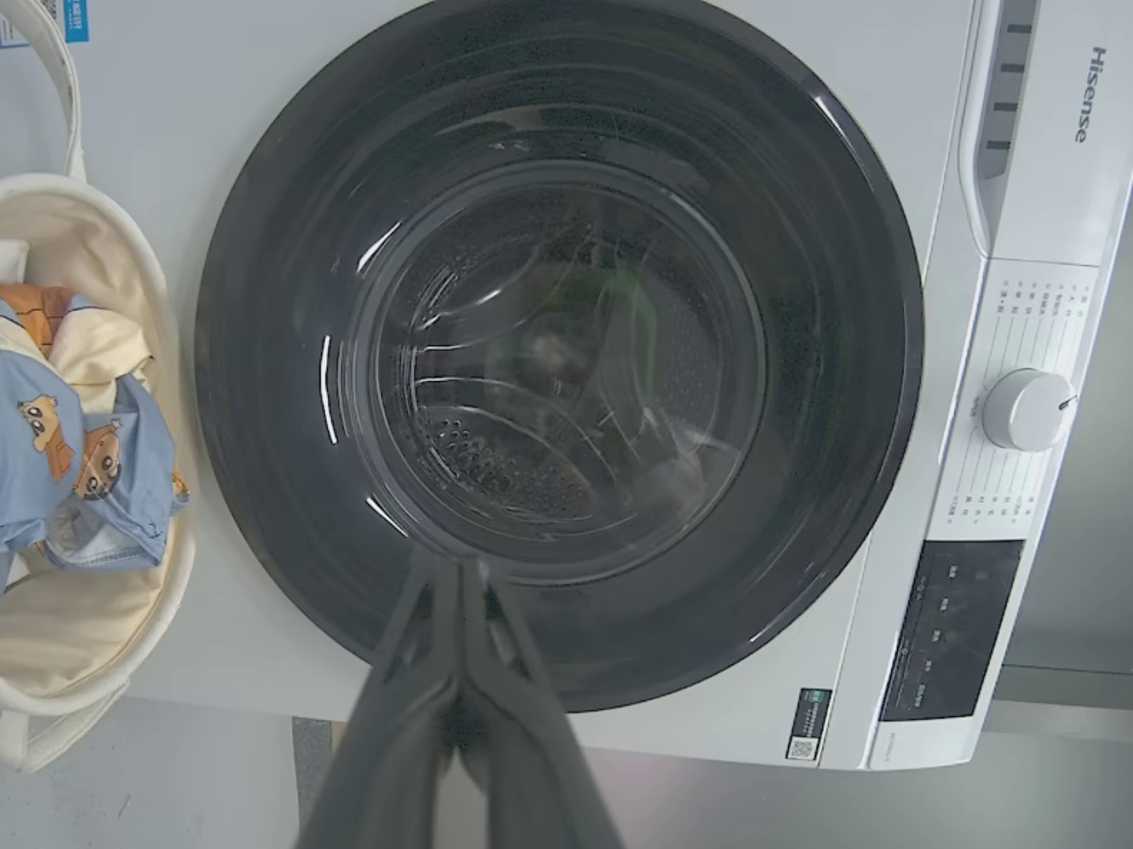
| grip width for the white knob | 2.1 inches |
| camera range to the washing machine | 19.4 inches |
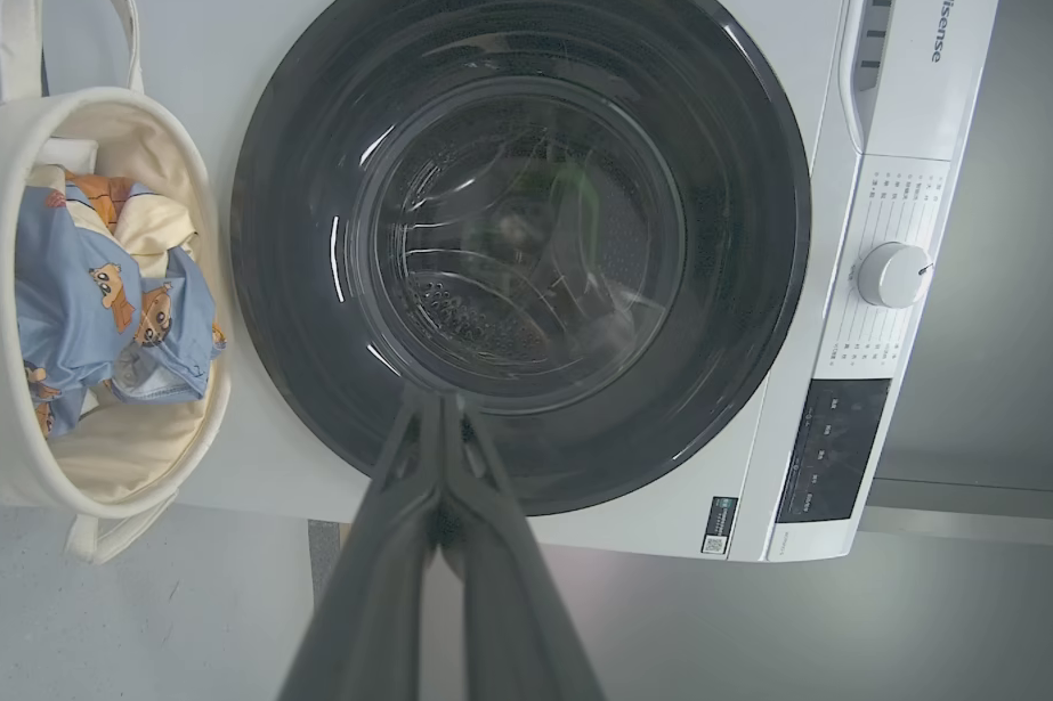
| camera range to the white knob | 17.9 inches |
